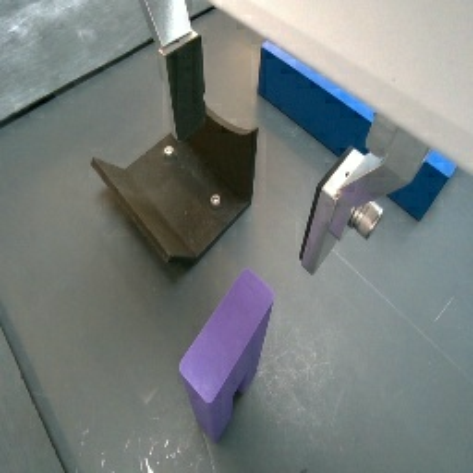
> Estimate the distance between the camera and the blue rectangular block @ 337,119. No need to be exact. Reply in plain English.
That's 32 cm.
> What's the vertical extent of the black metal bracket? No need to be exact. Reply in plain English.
Its top is 6 cm up.
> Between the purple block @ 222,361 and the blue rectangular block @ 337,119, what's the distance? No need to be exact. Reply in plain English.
Estimated: 25 cm.
